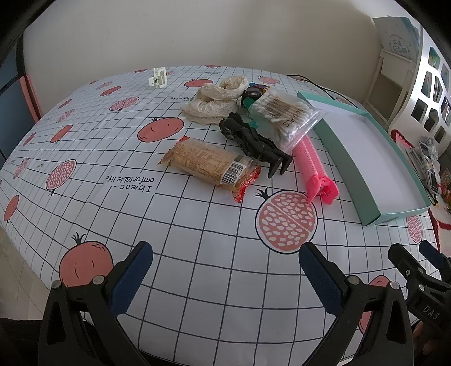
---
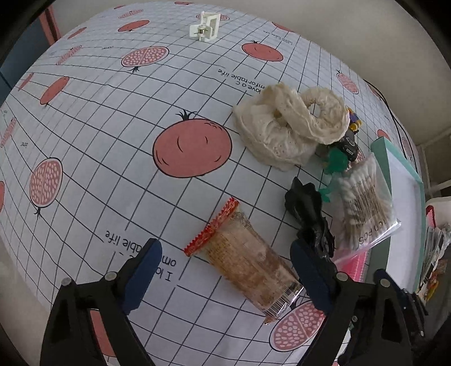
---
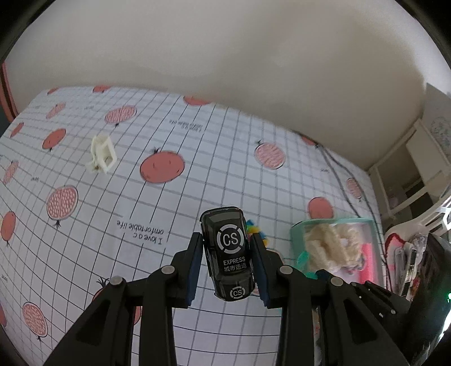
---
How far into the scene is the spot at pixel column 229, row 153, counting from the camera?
~29.9 cm.
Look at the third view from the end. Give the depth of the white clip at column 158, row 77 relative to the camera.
~32.8 cm.
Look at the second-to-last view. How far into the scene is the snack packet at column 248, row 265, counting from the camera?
~11.2 cm.
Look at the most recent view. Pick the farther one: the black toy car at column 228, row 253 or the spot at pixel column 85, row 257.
The spot at pixel column 85, row 257.
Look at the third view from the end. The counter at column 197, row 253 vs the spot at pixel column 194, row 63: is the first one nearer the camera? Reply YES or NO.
YES.
